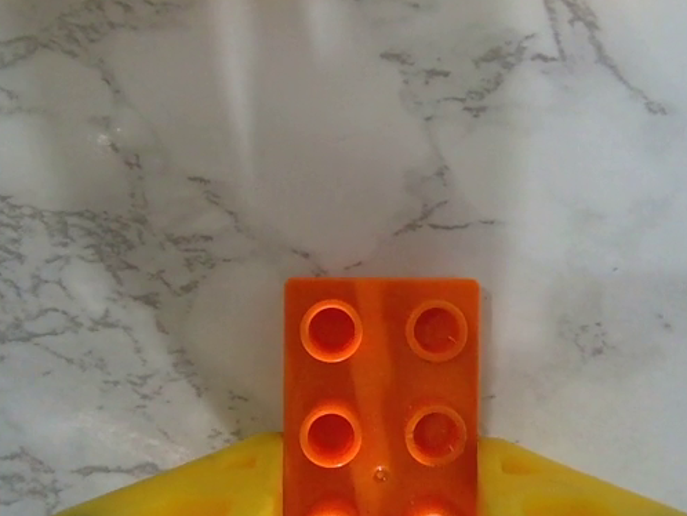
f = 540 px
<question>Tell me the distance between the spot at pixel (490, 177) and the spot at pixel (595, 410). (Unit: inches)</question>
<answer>1.8 inches</answer>
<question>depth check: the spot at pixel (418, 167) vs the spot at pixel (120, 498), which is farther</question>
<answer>The spot at pixel (418, 167)</answer>
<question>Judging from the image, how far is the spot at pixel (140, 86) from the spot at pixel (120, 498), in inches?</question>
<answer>2.6 inches</answer>
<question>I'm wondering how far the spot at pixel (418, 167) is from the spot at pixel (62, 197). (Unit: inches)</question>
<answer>2.5 inches</answer>
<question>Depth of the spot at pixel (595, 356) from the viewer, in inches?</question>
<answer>3.8 inches</answer>
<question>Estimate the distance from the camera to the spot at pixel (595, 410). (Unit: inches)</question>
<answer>3.8 inches</answer>
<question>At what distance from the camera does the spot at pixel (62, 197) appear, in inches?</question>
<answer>3.8 inches</answer>
